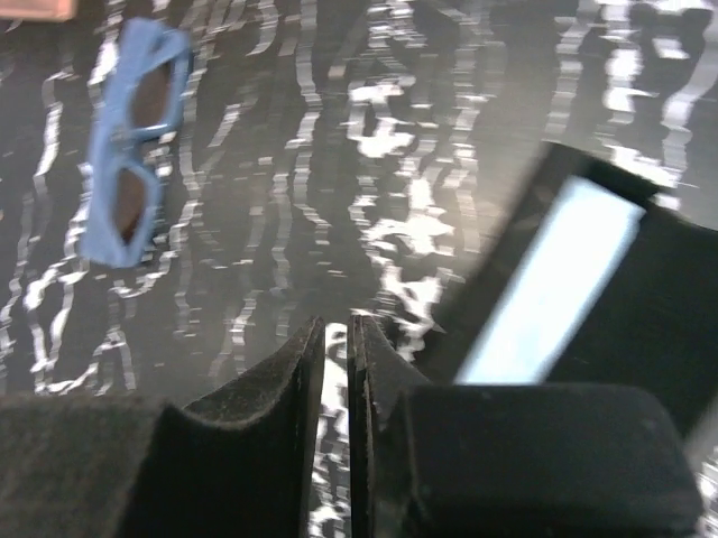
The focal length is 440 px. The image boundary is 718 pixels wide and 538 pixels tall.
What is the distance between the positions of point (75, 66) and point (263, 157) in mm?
153

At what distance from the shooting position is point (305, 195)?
0.248 meters

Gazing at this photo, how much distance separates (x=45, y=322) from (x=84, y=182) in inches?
3.91

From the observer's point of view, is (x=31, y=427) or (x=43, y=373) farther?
(x=43, y=373)

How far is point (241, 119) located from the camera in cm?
25.7

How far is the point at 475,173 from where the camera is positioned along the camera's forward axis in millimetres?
224

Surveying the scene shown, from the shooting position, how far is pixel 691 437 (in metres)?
0.033

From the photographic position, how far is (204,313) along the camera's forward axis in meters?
0.265

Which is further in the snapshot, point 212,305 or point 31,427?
point 212,305

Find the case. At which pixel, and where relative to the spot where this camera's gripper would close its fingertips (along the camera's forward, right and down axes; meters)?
[662, 302], offset (0.050, 0.146, -0.004)

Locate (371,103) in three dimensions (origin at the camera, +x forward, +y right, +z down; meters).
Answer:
(0.237, 0.007, -0.091)

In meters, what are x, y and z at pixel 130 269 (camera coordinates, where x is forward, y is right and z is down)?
(0.278, -0.145, -0.002)

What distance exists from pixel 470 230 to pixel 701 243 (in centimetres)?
10.0

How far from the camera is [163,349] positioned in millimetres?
273

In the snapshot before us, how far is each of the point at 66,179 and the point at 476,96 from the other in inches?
10.42

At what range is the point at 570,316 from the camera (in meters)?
0.211

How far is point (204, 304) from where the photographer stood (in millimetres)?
265
